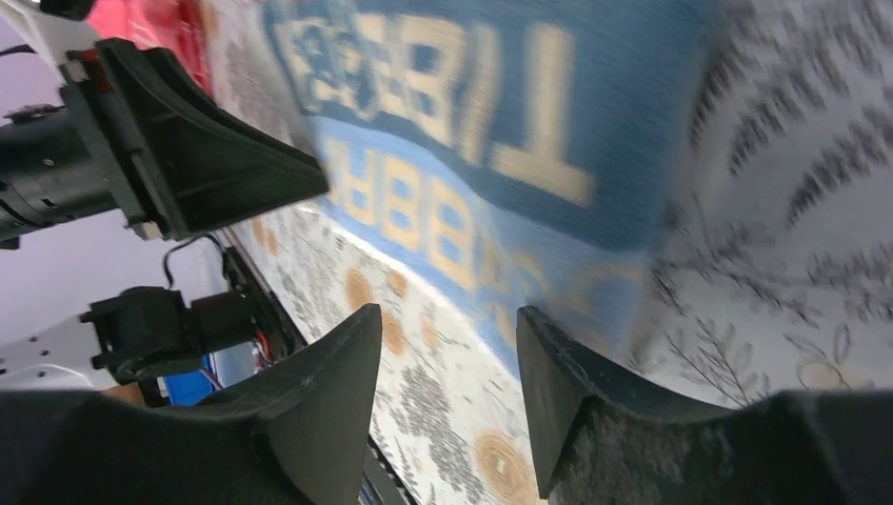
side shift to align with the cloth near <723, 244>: right: 8 centimeters
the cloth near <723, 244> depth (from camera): 12 centimeters
